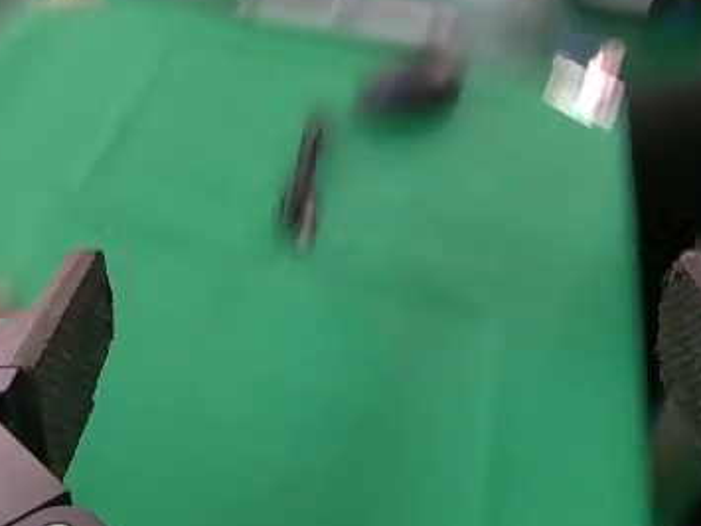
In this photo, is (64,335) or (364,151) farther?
(364,151)

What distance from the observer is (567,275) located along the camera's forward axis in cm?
58.7

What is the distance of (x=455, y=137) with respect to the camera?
654mm

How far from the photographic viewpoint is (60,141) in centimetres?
59.9

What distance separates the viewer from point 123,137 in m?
0.610

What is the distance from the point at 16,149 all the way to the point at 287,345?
242 millimetres

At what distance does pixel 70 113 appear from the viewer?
61.6 cm

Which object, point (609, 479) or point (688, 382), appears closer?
point (688, 382)

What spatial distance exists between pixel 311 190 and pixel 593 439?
0.246 metres

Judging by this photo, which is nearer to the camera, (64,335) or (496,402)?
(64,335)

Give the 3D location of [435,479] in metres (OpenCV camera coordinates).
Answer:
(0.047, 0.120, 0.484)

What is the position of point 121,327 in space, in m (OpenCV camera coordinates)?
(-0.138, 0.038, 0.517)

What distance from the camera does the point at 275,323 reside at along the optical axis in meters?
0.533

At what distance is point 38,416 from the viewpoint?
0.120 metres

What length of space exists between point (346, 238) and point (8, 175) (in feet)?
0.763

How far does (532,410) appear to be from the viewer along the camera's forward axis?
0.519 metres

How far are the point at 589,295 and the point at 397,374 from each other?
14.9 cm

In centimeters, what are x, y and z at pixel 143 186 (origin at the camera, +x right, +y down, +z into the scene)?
(-14.2, -5.2, 58.4)

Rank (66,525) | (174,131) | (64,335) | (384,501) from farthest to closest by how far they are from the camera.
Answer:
(174,131)
(384,501)
(64,335)
(66,525)

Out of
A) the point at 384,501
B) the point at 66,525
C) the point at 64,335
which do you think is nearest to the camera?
the point at 66,525

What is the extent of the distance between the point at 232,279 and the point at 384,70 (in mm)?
243

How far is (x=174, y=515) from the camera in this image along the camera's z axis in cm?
45.3

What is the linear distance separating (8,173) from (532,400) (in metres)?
0.374
